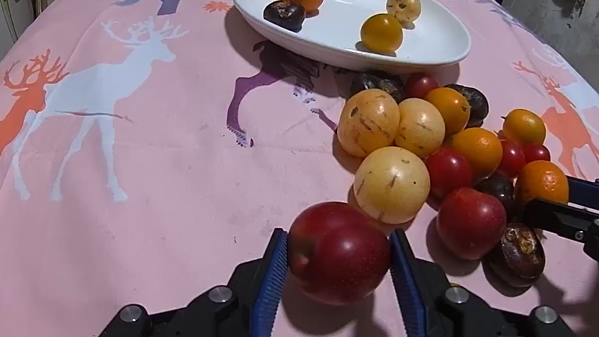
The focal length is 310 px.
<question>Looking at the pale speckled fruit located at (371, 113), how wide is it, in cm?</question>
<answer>Around 3.5 centimetres across.</answer>
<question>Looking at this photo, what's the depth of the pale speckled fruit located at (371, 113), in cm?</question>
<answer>About 17.0 centimetres from the camera.</answer>
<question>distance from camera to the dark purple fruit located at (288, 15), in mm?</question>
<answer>About 251 millimetres from the camera.</answer>
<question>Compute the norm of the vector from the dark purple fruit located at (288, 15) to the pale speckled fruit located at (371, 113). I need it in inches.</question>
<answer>Approximately 5.8 inches.</answer>
